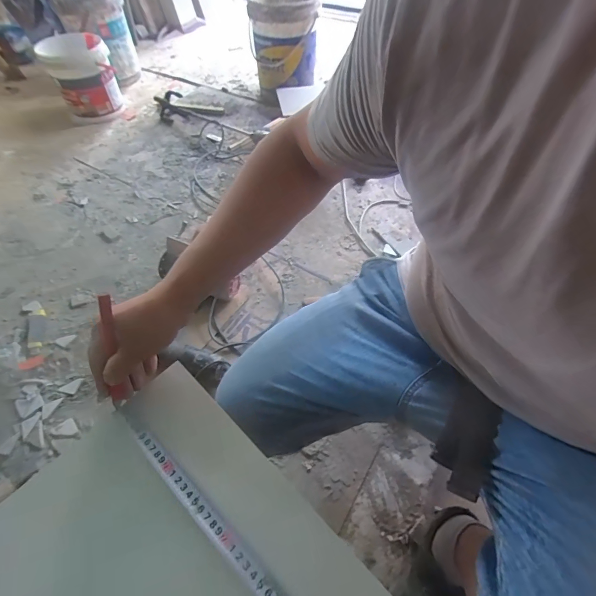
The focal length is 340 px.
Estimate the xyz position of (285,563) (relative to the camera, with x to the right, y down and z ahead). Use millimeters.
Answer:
(-12, 263, 335)

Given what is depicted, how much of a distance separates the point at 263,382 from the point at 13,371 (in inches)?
27.00

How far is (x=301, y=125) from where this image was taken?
1.263 feet

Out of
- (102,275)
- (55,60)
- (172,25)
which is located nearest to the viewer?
(102,275)

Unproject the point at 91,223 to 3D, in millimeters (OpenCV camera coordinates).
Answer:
(-665, -242, 1093)

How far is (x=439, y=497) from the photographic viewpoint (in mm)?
666

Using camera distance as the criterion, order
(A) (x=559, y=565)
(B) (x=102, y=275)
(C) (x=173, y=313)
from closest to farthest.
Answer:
(A) (x=559, y=565) < (C) (x=173, y=313) < (B) (x=102, y=275)

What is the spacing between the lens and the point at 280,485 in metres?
0.390

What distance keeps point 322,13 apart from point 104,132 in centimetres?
100.2

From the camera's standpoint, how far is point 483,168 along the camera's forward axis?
0.199 metres

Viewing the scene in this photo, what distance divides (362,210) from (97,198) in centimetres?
90.4

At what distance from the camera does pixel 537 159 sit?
0.578 feet

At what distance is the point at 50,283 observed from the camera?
95.6 centimetres

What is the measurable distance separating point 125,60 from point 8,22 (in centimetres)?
59.7

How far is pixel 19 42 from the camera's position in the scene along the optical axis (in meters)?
1.680

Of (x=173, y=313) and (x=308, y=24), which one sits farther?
(x=308, y=24)

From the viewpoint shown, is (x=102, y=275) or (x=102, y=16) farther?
(x=102, y=16)

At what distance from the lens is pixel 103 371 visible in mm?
370

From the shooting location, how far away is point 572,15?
5.79 inches

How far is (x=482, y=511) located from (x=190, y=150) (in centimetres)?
143.1

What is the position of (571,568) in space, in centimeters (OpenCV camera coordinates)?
(18.1, 17.9, 22.4)

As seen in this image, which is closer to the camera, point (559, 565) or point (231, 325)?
point (559, 565)

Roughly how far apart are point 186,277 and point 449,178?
0.916 feet
